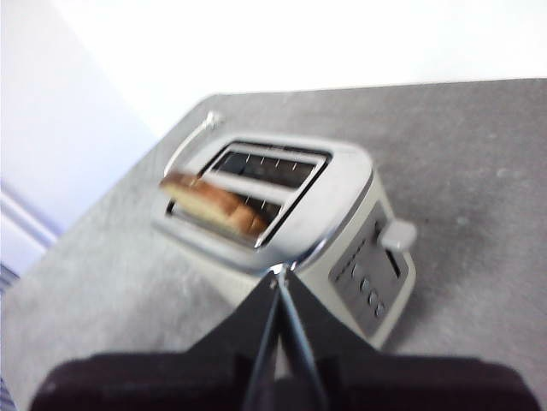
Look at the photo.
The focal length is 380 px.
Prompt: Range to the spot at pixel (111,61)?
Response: 1.359 m

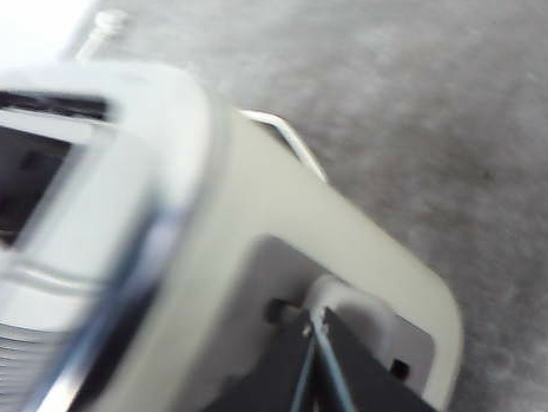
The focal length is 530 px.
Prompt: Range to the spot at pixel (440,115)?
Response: 0.317 m

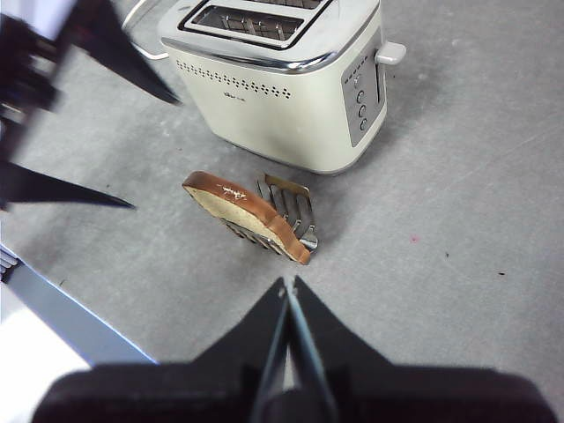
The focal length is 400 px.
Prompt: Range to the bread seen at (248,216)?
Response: 0.345 m

